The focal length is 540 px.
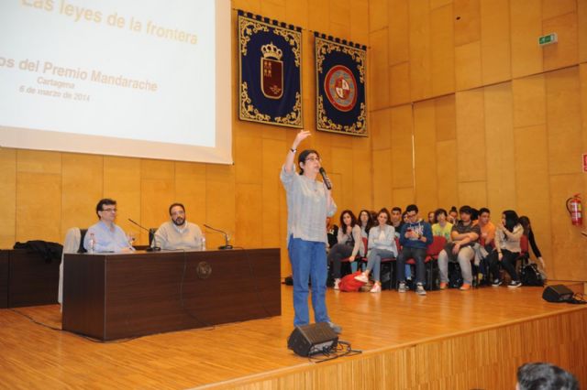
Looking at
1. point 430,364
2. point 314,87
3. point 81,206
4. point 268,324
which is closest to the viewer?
point 430,364

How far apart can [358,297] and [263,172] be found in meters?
3.19

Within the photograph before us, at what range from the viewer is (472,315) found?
468 centimetres

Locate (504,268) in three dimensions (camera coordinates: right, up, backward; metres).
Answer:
(2.70, -0.94, -6.95)

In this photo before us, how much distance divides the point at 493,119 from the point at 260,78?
3693 mm

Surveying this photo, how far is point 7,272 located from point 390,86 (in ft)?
22.6

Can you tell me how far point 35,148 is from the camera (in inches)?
253

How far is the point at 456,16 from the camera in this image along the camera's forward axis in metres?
8.86

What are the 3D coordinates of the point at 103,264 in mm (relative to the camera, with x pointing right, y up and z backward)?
(-1393, -507, -3986)

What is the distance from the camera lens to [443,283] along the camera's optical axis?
6.96 m

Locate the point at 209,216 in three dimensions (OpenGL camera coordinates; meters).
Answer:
(-1.25, -0.32, -8.13)

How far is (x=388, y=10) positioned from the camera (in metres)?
10.0

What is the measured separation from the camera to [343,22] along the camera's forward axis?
32.7ft

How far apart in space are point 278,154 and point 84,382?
6.36 metres

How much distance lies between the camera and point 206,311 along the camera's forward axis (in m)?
4.52

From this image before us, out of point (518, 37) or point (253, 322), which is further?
point (518, 37)

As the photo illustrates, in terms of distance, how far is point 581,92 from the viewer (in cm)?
736

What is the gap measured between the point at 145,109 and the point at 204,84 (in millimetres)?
1040

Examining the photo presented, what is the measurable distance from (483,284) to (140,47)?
549cm

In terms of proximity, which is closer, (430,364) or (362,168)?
(430,364)

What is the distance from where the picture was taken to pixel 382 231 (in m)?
6.92

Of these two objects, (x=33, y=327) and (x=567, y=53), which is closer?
(x=33, y=327)

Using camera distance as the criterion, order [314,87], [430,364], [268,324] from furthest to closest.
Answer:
1. [314,87]
2. [268,324]
3. [430,364]
